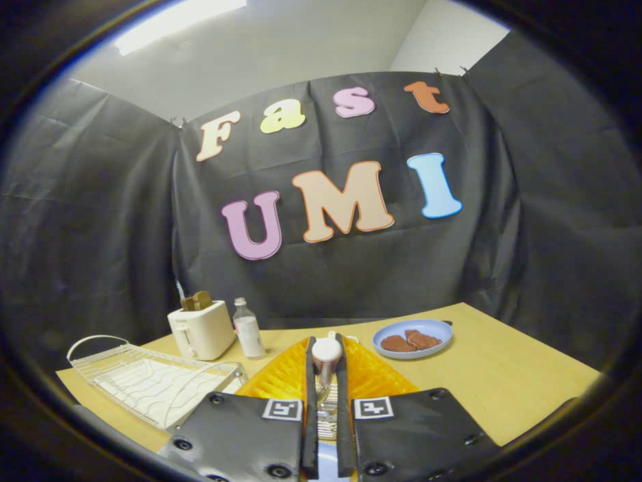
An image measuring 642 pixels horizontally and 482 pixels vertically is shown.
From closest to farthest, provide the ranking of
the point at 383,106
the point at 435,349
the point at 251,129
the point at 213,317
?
the point at 435,349 < the point at 213,317 < the point at 383,106 < the point at 251,129

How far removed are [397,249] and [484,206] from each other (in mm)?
410

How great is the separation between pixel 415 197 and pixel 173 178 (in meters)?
1.139

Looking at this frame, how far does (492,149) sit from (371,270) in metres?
0.823

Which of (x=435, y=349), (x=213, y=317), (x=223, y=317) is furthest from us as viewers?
(x=223, y=317)

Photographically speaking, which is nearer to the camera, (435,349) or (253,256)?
(435,349)

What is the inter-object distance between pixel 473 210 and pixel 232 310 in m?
1.104

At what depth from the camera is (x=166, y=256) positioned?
86.8 centimetres

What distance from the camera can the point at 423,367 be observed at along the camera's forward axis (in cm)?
34.3

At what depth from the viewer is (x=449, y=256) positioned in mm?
728

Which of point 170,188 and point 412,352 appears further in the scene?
point 170,188

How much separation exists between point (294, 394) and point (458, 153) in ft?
3.355

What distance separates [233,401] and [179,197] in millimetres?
1137

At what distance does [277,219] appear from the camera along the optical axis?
0.883 meters

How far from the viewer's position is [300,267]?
0.867 metres

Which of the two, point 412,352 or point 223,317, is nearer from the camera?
point 412,352

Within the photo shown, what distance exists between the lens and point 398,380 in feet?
0.258

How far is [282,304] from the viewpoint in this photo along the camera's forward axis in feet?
2.886

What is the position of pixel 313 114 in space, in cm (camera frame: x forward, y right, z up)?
(87.8, -4.1, 67.0)

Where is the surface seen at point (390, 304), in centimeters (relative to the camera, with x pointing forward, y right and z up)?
(79.3, 26.2, -27.7)

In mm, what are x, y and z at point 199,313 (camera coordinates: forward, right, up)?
(512, -329, -219)

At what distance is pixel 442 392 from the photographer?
0.056 metres

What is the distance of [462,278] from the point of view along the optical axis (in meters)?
0.710
